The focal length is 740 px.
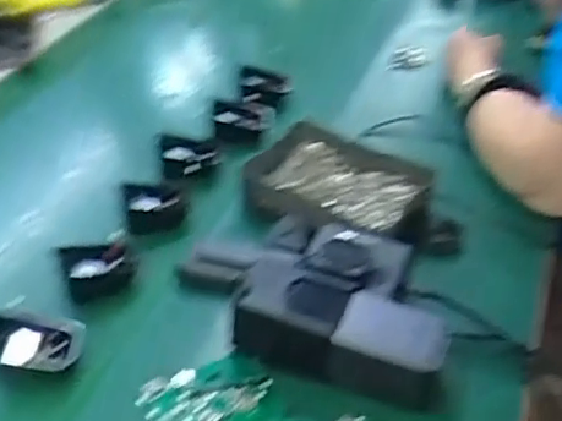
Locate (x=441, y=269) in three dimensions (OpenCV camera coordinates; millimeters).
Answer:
(142, 53, 658)

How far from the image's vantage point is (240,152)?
0.821 m

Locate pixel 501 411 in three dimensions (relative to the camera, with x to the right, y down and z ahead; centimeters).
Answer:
(16.9, 15.5, 57.1)

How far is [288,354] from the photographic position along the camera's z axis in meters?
0.562

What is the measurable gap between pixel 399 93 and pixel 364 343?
0.555 metres

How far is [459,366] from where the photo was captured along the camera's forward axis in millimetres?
567

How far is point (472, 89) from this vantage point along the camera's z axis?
82.6cm

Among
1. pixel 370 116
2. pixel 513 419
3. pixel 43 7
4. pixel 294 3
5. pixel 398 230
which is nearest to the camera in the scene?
pixel 513 419

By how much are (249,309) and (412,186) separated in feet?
0.842

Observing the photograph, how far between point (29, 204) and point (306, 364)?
2.613ft

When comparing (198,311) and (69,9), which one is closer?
(198,311)

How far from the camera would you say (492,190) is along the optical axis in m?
0.745

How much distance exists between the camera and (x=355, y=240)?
0.619 metres

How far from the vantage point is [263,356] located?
1.861ft

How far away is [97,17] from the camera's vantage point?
1.096m

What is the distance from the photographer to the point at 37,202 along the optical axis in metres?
1.234

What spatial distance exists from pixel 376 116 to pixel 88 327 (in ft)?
1.807

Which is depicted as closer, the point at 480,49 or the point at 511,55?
the point at 480,49

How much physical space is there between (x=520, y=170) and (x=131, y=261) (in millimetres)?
401

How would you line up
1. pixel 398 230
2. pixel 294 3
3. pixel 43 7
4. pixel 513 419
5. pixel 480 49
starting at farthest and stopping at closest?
pixel 294 3 → pixel 43 7 → pixel 480 49 → pixel 398 230 → pixel 513 419

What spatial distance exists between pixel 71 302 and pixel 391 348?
0.880 feet

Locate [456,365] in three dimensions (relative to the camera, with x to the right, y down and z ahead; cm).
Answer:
(13.3, 11.8, 56.5)

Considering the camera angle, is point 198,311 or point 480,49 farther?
point 480,49
